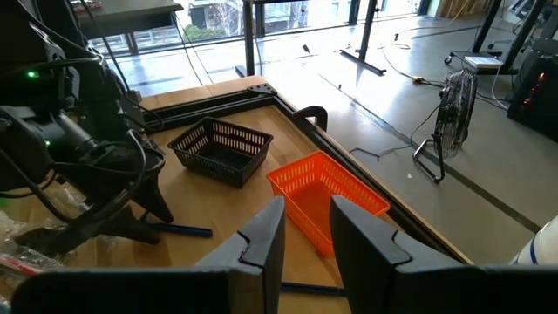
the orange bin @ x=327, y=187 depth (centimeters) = 48
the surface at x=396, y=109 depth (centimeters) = 250
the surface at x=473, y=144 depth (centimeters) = 215
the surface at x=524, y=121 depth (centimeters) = 242
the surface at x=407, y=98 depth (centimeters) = 267
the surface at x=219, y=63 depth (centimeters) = 315
